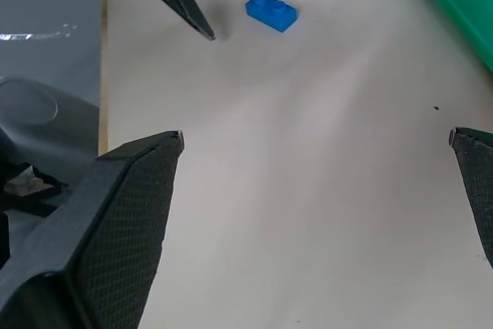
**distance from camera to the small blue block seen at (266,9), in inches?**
The small blue block seen at (266,9) sits about 10.1 inches away.

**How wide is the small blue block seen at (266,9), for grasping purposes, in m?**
The small blue block seen at (266,9): about 0.017 meters.

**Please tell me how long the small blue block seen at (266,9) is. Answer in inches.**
Roughly 1.2 inches.

